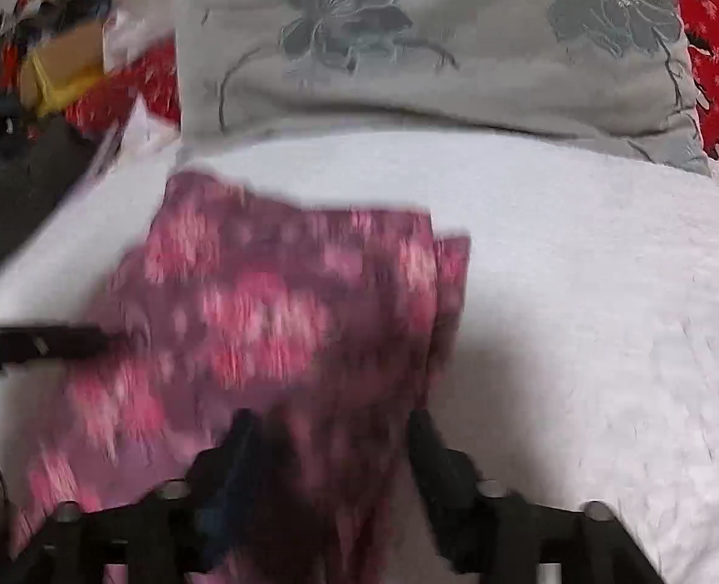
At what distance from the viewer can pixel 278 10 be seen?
30.7cm

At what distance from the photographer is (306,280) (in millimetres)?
175

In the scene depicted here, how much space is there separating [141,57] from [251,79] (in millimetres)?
451

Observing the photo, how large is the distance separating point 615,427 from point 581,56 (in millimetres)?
277

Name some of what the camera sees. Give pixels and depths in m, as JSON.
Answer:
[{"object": "grey pillow", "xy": [431, 24], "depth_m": 0.262}]

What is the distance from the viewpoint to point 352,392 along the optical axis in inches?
5.75

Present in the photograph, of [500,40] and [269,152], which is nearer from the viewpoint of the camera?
[500,40]

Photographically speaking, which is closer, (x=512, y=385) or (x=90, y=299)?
(x=512, y=385)

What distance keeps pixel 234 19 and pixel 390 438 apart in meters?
0.44

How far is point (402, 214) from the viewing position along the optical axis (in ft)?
0.69

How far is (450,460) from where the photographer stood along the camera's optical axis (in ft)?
0.29

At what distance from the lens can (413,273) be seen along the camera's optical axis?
181 millimetres

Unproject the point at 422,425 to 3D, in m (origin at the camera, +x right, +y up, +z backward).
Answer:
(0.019, -0.039, -0.105)

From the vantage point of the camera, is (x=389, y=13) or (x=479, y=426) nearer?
(x=479, y=426)

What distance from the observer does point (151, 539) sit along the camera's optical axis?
0.06 meters

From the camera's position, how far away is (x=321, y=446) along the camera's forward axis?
0.13m

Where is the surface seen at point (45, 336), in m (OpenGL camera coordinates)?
(-0.145, -0.018, -0.129)

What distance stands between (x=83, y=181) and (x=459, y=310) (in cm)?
72.5
